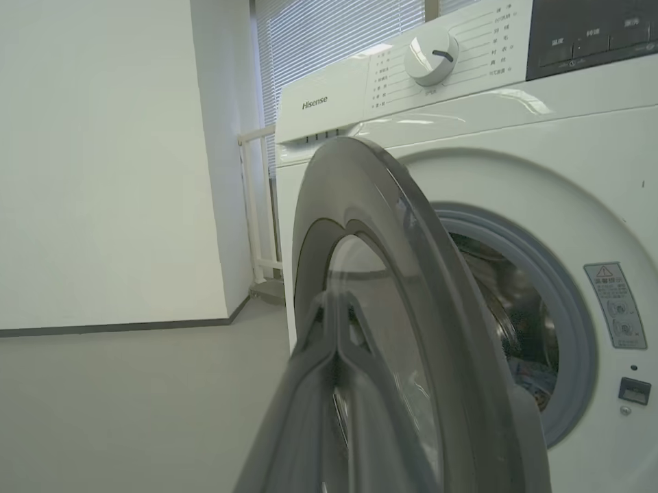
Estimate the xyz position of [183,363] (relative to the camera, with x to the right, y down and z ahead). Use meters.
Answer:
(-0.557, 0.450, 1.278)

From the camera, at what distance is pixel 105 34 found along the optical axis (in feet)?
4.91

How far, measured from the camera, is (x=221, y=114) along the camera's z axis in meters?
1.73

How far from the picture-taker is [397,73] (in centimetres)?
35.3

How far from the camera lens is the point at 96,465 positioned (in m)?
0.79

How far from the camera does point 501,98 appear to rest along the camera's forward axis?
0.975 ft

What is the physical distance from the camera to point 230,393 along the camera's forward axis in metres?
1.06

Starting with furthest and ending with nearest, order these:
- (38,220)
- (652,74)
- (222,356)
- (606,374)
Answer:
(38,220) → (222,356) → (606,374) → (652,74)

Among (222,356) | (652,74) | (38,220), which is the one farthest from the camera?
(38,220)

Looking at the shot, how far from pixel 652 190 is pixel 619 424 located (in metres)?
0.21

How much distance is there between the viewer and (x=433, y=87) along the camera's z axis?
0.33m

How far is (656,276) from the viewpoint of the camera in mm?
253

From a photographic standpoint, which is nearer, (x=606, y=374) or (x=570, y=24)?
(x=570, y=24)

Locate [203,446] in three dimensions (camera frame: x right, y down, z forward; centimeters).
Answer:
(-31.8, 51.1, 84.5)

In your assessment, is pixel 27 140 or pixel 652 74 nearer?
pixel 652 74

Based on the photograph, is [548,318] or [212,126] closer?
[548,318]

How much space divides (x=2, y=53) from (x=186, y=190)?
3.122 ft

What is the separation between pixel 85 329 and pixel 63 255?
0.38 meters

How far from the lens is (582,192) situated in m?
0.28

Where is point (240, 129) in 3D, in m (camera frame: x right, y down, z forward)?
(-0.500, -0.657, 1.884)

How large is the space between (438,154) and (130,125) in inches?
65.31

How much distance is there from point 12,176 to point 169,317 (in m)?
0.95

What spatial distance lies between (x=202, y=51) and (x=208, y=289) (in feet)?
3.81
